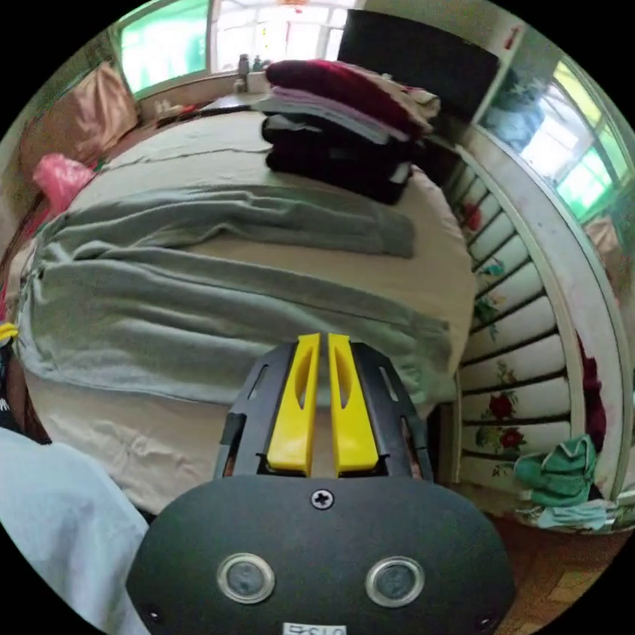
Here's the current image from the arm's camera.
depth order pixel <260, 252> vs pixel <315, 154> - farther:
pixel <315, 154>
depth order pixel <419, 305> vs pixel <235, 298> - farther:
pixel <419, 305>
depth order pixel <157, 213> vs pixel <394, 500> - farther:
pixel <157, 213>
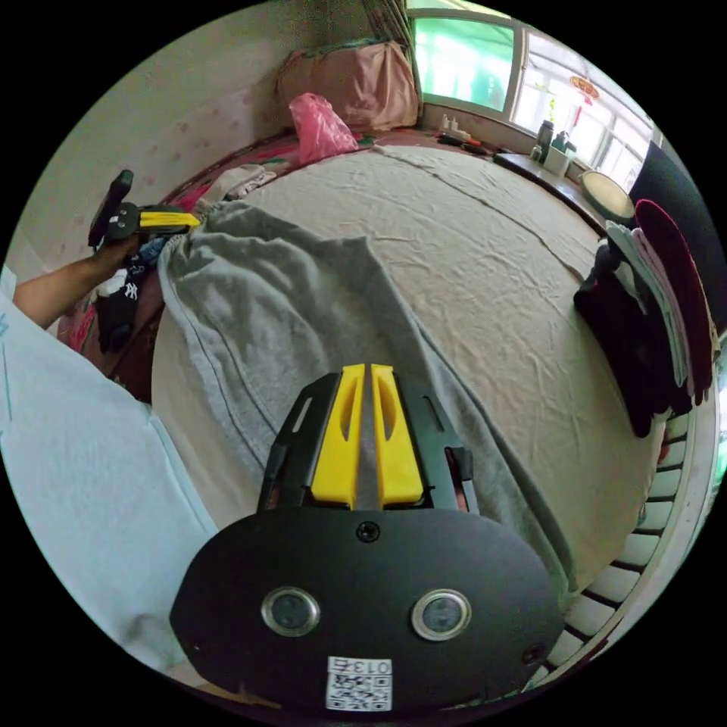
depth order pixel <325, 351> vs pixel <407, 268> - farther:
pixel <407, 268>
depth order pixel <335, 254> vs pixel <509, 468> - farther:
pixel <335, 254>
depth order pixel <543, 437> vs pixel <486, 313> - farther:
pixel <486, 313>
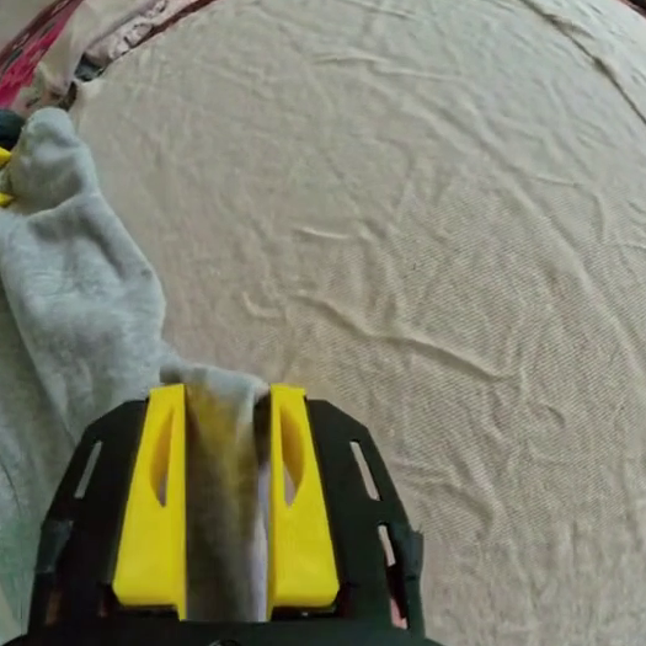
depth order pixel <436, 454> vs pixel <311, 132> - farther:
pixel <311, 132>
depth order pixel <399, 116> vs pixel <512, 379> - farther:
pixel <399, 116>
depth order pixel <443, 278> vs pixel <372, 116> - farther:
pixel <372, 116>
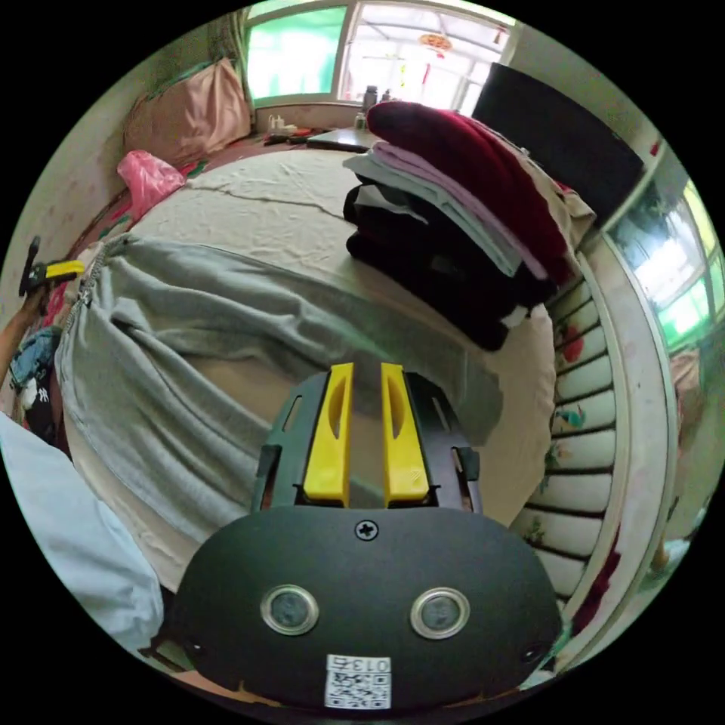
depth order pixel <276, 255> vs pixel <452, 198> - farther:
pixel <276, 255>
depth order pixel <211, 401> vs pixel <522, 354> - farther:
pixel <522, 354>
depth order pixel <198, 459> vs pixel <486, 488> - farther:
pixel <486, 488>
